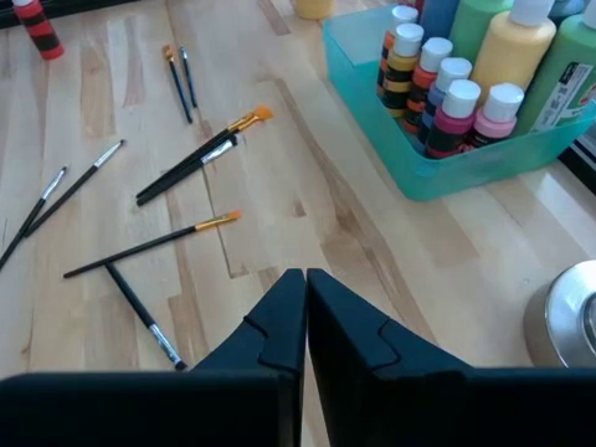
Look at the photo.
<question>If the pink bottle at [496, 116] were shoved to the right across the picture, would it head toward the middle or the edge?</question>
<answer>the edge</answer>
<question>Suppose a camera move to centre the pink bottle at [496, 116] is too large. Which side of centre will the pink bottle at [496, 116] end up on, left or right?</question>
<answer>left</answer>
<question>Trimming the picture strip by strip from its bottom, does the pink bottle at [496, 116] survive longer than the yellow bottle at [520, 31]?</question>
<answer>no</answer>
